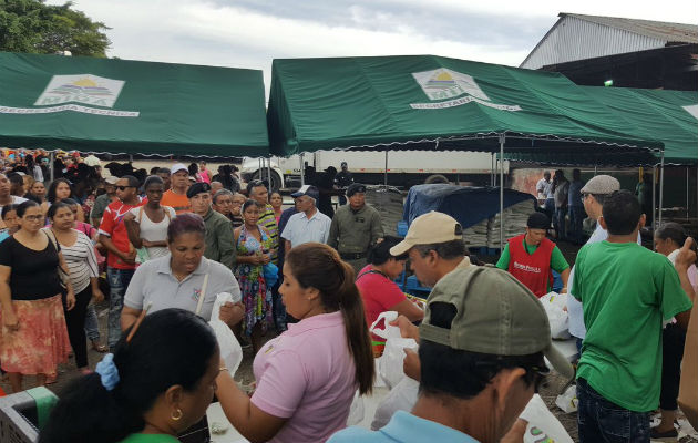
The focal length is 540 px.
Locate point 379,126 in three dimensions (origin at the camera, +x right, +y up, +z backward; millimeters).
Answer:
(488, 1516, -8680)

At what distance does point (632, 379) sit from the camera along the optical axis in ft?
8.95

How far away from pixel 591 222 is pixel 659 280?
41.0 ft

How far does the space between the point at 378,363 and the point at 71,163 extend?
17689 millimetres

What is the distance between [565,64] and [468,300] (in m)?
19.2

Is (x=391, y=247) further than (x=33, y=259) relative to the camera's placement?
No

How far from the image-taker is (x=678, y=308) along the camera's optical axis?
2.68 m

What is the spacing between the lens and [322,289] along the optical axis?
2.22 meters

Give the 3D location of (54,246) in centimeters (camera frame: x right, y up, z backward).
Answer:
(-268, -23, -495)

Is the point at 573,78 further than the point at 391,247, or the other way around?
the point at 573,78

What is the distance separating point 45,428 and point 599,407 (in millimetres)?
2550

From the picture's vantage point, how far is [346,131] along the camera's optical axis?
8742mm

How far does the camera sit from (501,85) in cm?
999

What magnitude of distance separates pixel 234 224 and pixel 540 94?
246 inches

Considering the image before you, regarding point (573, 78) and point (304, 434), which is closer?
point (304, 434)

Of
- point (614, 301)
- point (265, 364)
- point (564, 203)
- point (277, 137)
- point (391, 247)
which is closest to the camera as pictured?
point (265, 364)

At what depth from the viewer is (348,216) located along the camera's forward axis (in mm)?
7105

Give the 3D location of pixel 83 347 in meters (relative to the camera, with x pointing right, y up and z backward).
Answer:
(-2.79, -1.32, -5.70)

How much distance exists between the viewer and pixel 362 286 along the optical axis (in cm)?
359

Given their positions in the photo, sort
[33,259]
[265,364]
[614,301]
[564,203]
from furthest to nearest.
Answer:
1. [564,203]
2. [33,259]
3. [614,301]
4. [265,364]

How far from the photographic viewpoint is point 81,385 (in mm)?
1466

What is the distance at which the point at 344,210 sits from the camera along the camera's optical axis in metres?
7.15

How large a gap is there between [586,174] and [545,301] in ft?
49.5
